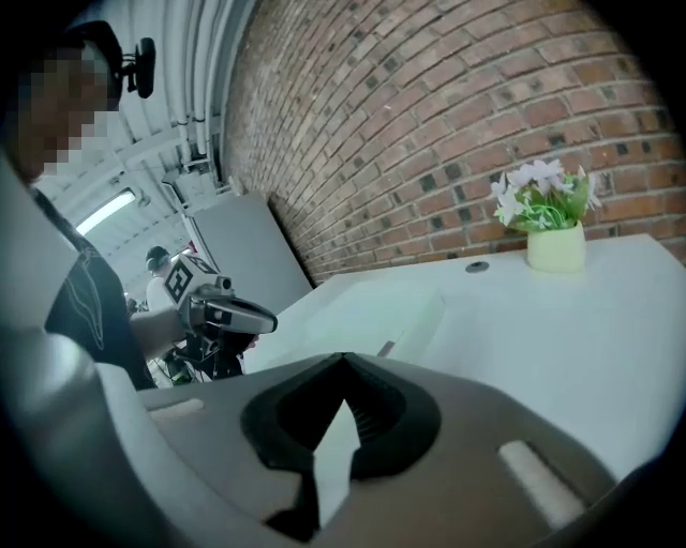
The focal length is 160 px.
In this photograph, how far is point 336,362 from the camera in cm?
9.7

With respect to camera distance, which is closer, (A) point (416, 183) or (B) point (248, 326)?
(B) point (248, 326)

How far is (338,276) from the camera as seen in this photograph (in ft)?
2.93

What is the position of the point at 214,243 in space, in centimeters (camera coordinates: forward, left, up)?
(83.4, 78.9, 19.3)

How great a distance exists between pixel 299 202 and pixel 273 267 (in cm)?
46.2

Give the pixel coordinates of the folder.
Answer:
(375,311)

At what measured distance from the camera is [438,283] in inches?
14.32

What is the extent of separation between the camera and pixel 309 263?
3.947ft

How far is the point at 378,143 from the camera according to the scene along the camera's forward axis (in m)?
0.42

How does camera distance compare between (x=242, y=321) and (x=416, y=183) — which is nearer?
(x=242, y=321)

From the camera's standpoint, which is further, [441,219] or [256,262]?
[256,262]

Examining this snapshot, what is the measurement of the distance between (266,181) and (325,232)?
0.68m

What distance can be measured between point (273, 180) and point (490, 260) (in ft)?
3.94

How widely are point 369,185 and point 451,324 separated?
50.4cm

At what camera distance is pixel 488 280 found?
0.27 metres

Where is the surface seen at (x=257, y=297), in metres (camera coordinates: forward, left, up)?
(0.974, 0.555, -0.144)

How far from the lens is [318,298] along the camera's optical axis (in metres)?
0.71

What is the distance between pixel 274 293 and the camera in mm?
1042
